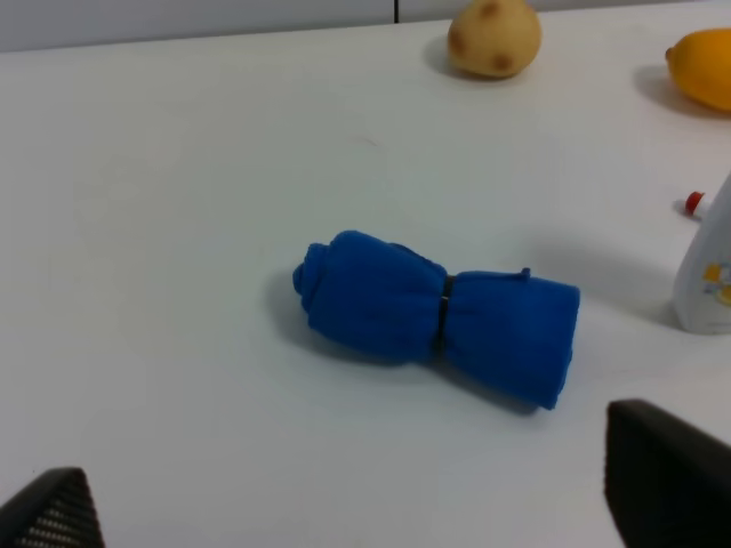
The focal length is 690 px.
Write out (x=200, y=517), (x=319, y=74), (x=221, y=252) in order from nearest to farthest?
(x=200, y=517) < (x=221, y=252) < (x=319, y=74)

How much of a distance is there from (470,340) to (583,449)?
70 millimetres

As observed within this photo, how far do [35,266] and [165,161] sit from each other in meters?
0.119

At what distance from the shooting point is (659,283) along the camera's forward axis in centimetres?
39.2

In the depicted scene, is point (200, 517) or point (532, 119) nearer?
point (200, 517)

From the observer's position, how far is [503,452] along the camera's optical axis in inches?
12.37

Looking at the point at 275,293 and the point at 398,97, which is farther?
the point at 398,97

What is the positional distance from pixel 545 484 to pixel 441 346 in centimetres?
7.8

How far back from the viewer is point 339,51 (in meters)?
0.598

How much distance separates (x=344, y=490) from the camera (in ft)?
0.994

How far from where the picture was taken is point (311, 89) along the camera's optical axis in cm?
55.4

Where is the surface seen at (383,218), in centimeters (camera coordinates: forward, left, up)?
(43.7, -1.2, 3.2)

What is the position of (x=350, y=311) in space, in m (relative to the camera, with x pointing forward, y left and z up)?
(0.326, 0.007, -0.019)

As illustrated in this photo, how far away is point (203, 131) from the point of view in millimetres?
514

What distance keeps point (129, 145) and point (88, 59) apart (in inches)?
5.61

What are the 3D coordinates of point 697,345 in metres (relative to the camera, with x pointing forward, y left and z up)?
(0.360, -0.171, -0.039)

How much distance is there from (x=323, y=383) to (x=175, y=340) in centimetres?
8.4

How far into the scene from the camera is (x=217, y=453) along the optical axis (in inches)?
12.50

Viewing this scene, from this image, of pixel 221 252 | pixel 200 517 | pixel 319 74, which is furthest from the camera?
pixel 319 74

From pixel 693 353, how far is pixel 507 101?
0.854 feet

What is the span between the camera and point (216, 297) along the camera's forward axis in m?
0.386

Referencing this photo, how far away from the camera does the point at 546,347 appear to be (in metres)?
0.303
